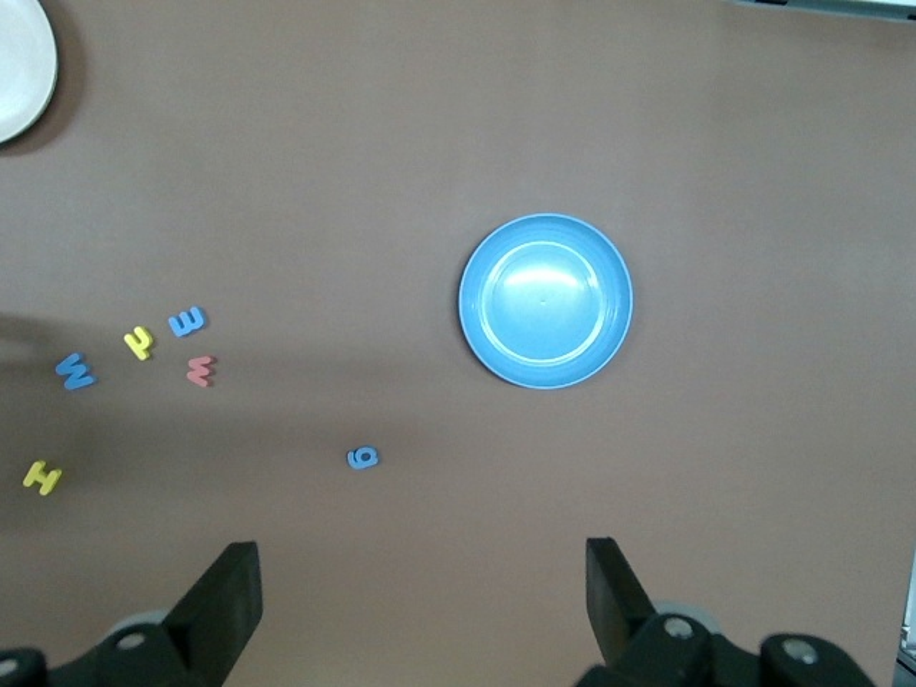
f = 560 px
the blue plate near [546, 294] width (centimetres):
19.5
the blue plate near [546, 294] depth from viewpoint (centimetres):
63.7
